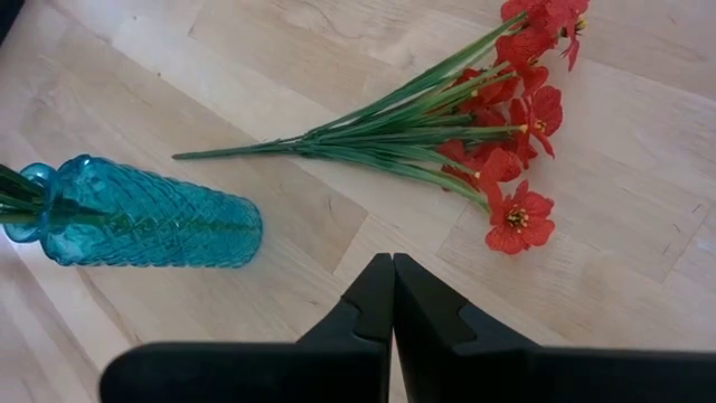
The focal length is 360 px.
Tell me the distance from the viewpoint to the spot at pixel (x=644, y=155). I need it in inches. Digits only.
7.2
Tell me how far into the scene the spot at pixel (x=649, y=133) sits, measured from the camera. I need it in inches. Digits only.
7.3
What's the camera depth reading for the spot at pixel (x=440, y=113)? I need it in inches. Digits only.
8.3
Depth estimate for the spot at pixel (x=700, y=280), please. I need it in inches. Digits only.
6.6
